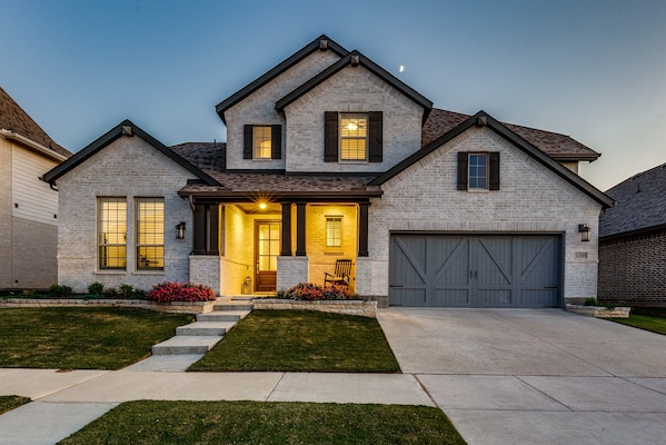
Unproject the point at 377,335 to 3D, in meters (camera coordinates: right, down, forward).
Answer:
(0.97, 2.45, 7.42)

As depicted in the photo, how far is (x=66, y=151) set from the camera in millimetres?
17016

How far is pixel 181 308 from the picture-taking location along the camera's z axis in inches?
362

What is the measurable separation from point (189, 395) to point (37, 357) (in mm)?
3739

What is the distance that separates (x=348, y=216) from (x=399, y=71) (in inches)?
220

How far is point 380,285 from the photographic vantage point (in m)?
10.7

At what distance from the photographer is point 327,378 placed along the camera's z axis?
5.06 m

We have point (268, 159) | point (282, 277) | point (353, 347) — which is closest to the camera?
point (353, 347)

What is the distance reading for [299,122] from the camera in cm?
1184

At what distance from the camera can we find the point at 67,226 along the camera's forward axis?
1076 centimetres

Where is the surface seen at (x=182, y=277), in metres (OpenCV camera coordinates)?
(-4.72, 1.73, 10.69)

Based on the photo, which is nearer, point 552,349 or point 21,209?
point 552,349

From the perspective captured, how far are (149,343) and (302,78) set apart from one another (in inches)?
401

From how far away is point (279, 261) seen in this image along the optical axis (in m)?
10.4

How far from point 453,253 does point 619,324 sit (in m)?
4.52

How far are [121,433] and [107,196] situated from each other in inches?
379

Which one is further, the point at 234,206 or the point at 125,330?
the point at 234,206

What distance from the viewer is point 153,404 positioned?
401cm

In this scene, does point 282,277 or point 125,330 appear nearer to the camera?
point 125,330

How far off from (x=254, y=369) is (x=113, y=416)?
2.08 meters

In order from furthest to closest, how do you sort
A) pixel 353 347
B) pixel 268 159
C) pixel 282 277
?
pixel 268 159 > pixel 282 277 > pixel 353 347

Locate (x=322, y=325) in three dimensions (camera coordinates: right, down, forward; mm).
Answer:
(-237, 2427, 8050)

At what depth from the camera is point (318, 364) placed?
563 cm
